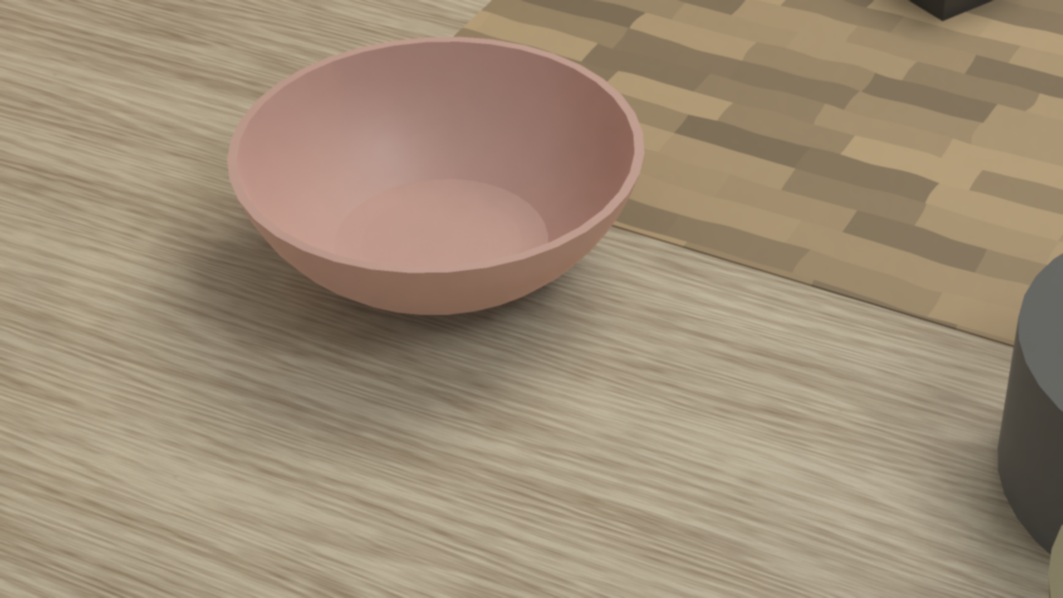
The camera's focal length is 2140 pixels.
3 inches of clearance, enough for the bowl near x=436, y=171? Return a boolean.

false

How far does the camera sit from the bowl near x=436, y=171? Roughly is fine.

28 inches

